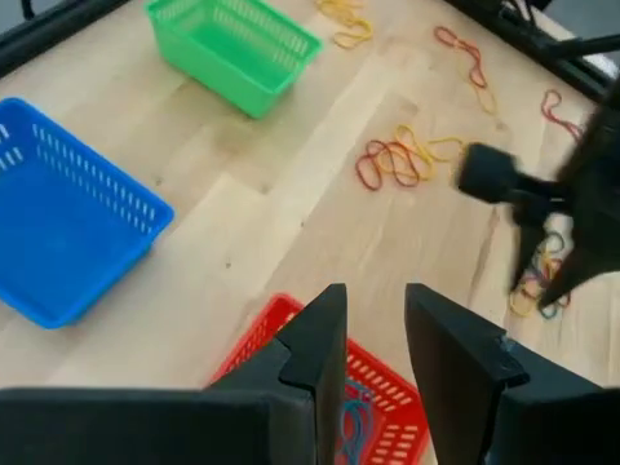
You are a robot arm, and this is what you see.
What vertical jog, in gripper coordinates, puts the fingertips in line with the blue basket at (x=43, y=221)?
0.046 m down.
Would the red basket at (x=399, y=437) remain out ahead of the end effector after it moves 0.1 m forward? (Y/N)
Y.
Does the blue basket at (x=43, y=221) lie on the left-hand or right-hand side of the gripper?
Left.
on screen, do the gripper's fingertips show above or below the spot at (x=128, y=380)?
Above.
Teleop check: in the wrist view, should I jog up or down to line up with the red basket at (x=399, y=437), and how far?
0.201 m down.
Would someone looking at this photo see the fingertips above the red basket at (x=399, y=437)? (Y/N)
Y.
